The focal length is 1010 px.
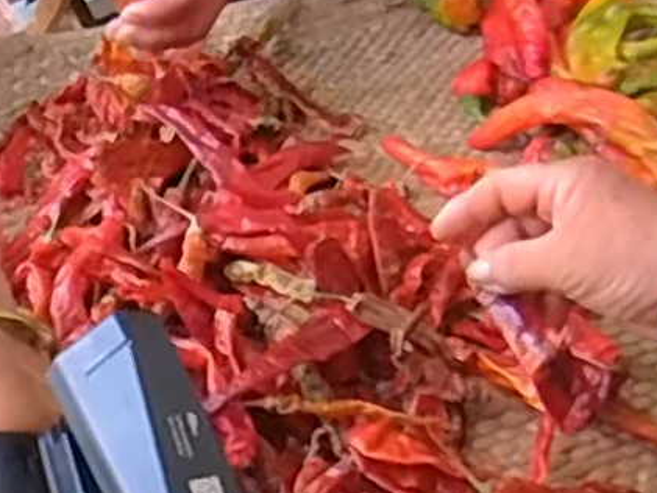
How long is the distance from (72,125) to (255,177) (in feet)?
0.394

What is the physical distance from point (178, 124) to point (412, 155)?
0.485ft

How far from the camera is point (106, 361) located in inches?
10.85

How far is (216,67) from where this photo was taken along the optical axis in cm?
67.5

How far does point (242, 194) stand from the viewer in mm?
552

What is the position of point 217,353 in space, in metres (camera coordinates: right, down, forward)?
(-0.055, 0.053, 0.493)

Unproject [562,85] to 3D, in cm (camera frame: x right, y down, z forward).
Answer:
(14.3, -9.9, 62.8)

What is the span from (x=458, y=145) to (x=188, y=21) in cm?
20.1

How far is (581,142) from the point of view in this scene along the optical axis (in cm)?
62.4

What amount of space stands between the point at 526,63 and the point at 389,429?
1.002ft

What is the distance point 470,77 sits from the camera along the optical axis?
681 millimetres

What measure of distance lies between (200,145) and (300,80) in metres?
0.154

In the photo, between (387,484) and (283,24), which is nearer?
(387,484)

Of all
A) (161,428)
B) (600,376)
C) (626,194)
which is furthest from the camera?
(600,376)

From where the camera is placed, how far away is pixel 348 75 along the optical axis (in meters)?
0.714

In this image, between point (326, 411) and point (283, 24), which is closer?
point (326, 411)

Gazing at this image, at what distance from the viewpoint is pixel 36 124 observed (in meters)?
0.623

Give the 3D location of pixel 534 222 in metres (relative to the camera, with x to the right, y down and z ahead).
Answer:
(0.091, -0.011, 0.451)

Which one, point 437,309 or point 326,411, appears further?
point 437,309

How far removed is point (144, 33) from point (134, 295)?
0.159 metres

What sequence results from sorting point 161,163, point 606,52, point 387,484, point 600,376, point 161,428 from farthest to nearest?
point 606,52, point 161,163, point 600,376, point 387,484, point 161,428

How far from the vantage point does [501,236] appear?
1.487 ft

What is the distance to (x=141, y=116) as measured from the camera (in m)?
0.595
